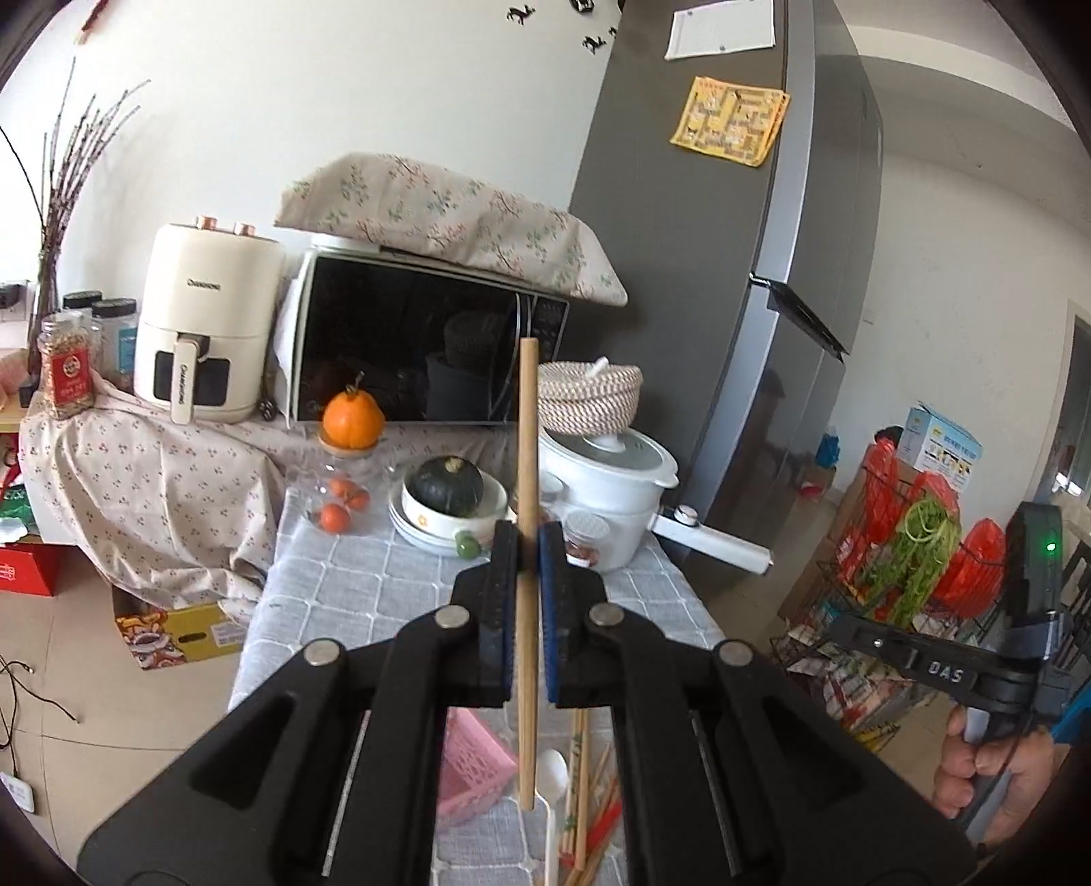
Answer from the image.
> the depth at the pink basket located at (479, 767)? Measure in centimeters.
24.0 cm
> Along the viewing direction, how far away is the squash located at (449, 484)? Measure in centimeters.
55.7 cm
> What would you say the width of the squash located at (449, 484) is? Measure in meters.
0.099 m
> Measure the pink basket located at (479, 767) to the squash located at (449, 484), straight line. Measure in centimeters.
37.2 cm
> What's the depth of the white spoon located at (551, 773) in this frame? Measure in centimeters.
28.3 cm
